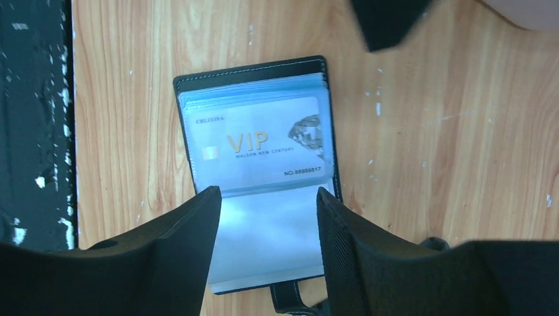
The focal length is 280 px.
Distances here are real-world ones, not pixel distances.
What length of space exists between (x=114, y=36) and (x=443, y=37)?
0.735 feet

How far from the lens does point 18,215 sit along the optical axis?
0.203 m

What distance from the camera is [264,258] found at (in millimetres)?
203

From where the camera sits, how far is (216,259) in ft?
0.663

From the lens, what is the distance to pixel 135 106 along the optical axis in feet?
0.639

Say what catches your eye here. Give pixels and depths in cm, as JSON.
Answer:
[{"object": "white VIP card", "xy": [257, 141], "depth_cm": 19.0}]

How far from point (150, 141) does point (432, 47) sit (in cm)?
20.7

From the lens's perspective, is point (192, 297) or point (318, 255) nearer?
point (192, 297)

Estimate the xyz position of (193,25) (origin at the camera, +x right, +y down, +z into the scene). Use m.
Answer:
(-0.056, -0.088, 0.188)

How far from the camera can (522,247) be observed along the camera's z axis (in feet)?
0.108

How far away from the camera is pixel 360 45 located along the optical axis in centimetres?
19.4

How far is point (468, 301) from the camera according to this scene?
0.118 ft

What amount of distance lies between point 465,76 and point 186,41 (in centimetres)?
19.6

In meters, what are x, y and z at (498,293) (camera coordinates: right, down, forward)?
(0.025, 0.015, 0.031)

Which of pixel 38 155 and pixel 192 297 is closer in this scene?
pixel 192 297

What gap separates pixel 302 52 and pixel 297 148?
6.6 centimetres

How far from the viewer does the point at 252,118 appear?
0.188m

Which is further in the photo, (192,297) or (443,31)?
(443,31)
